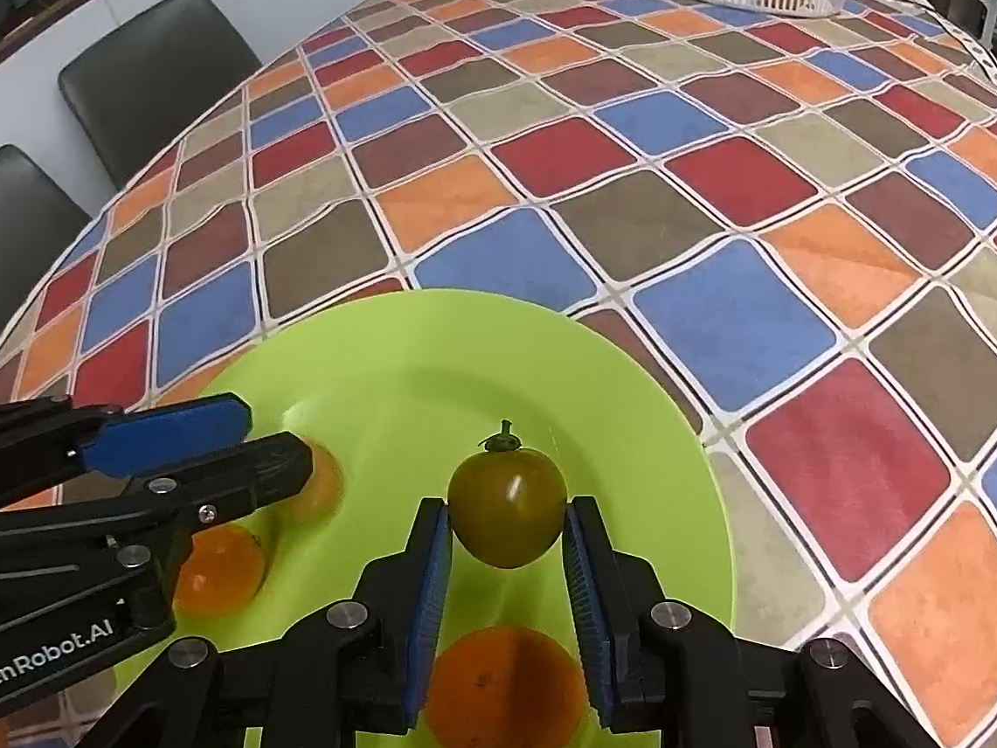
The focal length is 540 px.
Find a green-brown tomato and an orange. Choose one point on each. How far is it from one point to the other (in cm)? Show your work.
Green-brown tomato: at (508, 507), depth ≈ 11.0 cm
Orange: at (506, 697), depth ≈ 11.0 cm
Difference in the image plane ≈ 4.8 cm
Depth difference = 11.0 - 11.0 = 0.0 cm
Straight-line distance = sqrt(difference in the image plane^2 + depth difference^2) = sqrt(4.8^2 + 0.0^2) = 4.8 cm
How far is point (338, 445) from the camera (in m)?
0.196
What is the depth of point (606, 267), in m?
0.237
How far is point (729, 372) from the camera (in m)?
0.195
